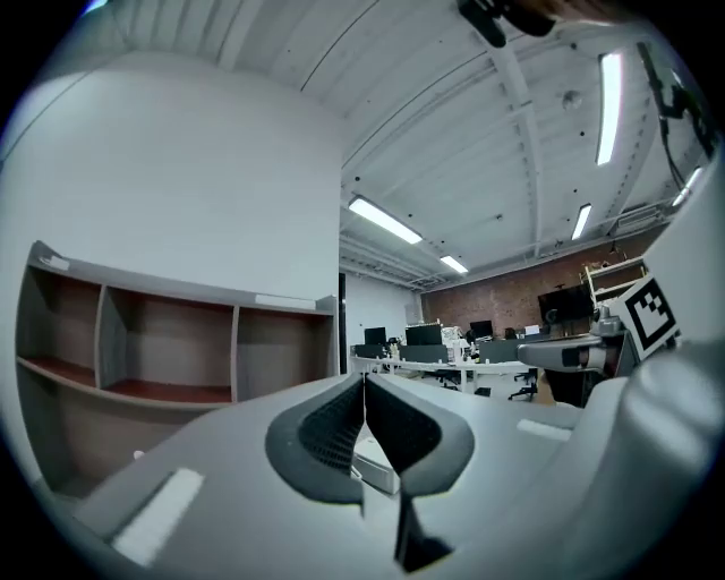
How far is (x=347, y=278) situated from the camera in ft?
13.874

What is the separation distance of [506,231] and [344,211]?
10.171ft

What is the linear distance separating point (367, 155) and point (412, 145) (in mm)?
475

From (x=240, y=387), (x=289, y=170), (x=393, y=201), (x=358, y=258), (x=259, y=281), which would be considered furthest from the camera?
(x=358, y=258)

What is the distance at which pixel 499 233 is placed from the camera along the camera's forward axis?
2.754m

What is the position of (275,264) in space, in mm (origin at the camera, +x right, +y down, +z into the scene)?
(-271, -81, 511)

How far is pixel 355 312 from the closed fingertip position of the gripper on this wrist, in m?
4.059

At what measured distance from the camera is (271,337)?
1.499 ft

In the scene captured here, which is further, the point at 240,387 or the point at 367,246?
the point at 367,246

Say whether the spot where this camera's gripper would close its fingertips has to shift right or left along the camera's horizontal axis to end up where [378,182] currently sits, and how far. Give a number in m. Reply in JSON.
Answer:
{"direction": "right", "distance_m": 0.215}

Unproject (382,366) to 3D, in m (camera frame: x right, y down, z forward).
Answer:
(0.552, 1.955, 4.098)

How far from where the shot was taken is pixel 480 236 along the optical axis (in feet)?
9.481

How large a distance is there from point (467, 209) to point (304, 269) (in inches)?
107.36

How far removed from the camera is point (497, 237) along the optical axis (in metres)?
2.862

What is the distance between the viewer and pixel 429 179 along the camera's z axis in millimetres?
1786

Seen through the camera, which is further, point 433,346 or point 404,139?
point 433,346

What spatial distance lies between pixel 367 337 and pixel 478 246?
3.154 meters

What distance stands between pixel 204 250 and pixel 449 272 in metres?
5.355

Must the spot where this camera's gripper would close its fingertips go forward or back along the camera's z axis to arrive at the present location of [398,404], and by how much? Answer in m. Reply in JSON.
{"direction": "back", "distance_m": 0.035}

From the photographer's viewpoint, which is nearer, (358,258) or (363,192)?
(363,192)

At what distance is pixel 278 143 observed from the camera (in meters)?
0.599

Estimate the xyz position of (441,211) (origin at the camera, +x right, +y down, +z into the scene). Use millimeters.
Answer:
(1232, -1200, 2335)

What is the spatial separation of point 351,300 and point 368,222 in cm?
206.3

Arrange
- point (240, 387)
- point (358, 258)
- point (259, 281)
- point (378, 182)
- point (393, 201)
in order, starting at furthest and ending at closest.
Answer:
point (358, 258)
point (393, 201)
point (378, 182)
point (259, 281)
point (240, 387)

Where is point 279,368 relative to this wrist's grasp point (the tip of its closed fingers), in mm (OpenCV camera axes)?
(-245, 178, 335)

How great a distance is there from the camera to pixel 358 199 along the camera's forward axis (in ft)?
5.109

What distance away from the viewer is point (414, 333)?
2.594 m
